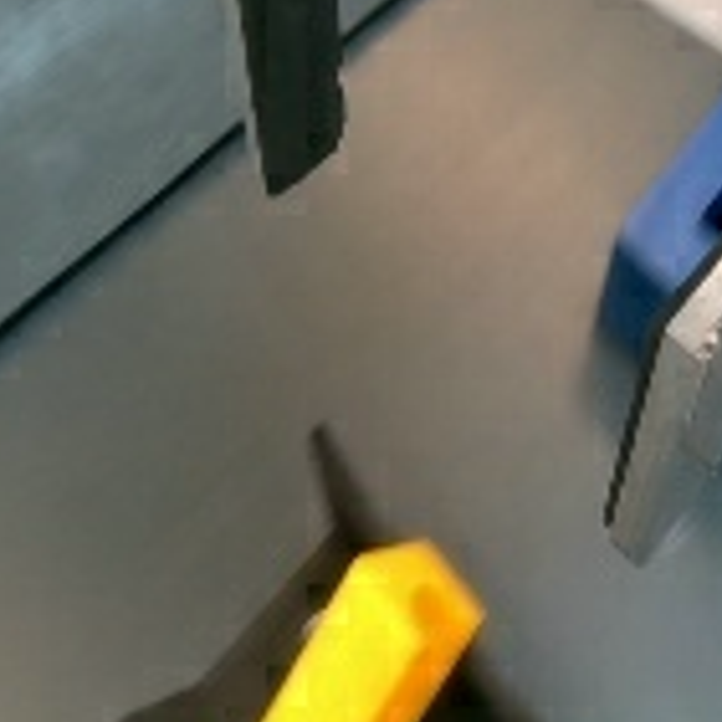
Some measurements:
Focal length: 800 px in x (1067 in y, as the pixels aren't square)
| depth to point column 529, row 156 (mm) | 413 |
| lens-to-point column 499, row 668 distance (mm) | 312 |
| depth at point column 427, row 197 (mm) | 407 |
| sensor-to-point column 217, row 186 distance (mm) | 420 |
